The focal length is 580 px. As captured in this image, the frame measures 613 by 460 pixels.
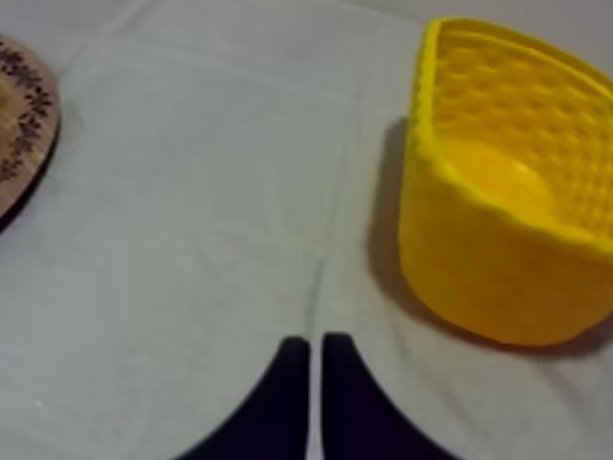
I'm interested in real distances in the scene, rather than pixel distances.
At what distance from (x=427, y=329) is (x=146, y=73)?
0.974ft

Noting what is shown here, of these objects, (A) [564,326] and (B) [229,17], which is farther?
(B) [229,17]

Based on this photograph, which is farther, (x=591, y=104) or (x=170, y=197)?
(x=591, y=104)

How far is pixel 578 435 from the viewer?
292mm

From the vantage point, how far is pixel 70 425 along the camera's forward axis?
0.248 m

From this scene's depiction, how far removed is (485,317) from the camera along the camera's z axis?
30.9cm

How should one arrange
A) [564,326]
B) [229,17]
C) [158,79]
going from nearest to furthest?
[564,326], [158,79], [229,17]

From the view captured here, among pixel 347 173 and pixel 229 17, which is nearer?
pixel 347 173

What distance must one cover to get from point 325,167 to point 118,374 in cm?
20.8

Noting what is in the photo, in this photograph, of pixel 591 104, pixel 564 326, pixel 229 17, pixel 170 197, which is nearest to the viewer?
pixel 564 326

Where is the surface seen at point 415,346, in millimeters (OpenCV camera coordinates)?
(61, 66, 319)

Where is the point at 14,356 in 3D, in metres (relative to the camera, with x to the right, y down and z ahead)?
(-0.150, 0.065, 0.265)

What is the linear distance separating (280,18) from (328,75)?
0.105 m

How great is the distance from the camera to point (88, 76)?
1.416 ft

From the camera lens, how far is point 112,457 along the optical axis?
242 mm

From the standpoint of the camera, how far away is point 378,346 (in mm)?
315

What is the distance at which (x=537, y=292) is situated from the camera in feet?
0.918

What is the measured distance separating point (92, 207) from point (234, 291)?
0.106 m

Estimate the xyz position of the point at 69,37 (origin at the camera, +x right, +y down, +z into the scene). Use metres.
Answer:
(-0.213, -0.169, 0.464)

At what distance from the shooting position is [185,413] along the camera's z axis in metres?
0.266

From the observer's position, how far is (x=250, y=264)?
13.27 inches

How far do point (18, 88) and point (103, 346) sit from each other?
227mm

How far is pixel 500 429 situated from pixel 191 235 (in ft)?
0.688
